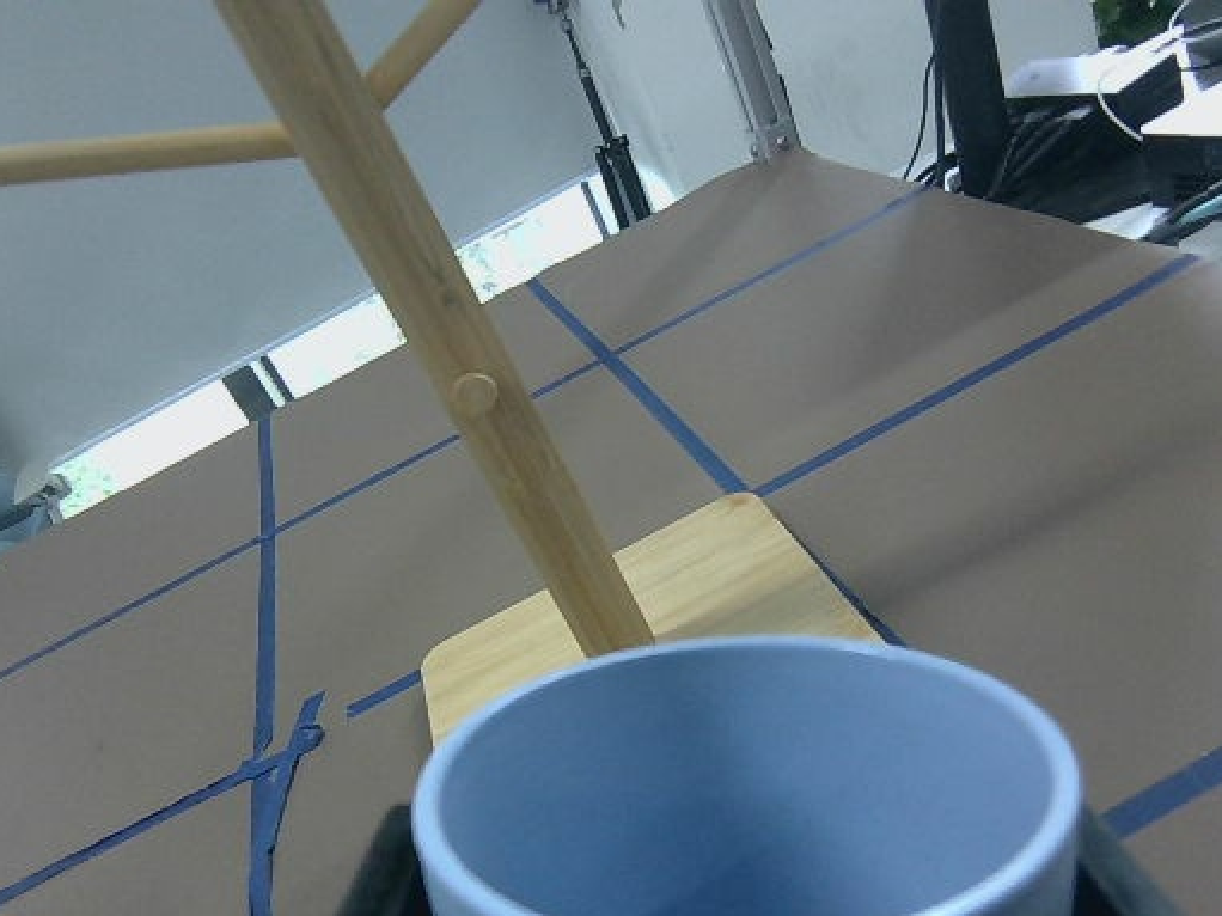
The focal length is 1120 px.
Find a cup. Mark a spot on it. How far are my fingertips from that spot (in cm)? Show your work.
Where the fingertips would meet: pixel (738, 841), depth ~ 15.9 cm
Cup: pixel (752, 878), depth ~ 16.6 cm
Forward = object depth - fingertip depth = 16.6 - 15.9 = 0.7 cm
Right of the fingertips ~ 0.3 cm
Down from the fingertips ~ 0.7 cm
Straight-line distance = sqrt(forward**2 + right**2 + down**2) = sqrt(0.7**2 + 0.3**2 + 0.7**2) = 1.0 cm
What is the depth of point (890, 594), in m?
0.405
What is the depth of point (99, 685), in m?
0.611
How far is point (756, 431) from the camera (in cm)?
54.3
